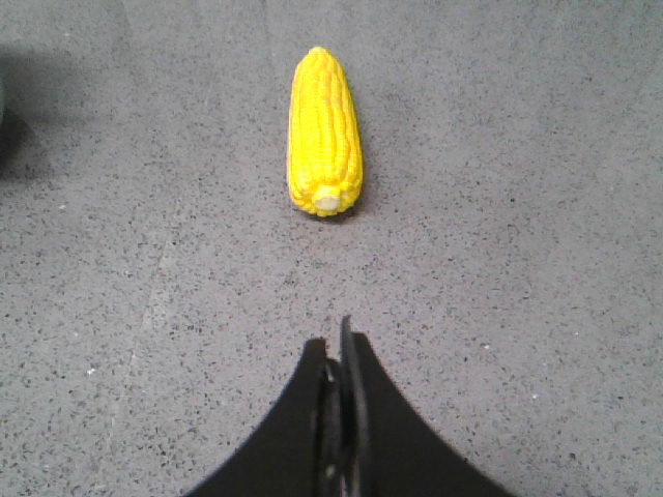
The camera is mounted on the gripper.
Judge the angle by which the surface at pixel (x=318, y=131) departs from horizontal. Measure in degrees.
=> 6 deg
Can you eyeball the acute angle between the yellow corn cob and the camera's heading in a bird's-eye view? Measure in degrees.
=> 3 deg
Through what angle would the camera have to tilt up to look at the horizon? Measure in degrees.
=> 52 deg
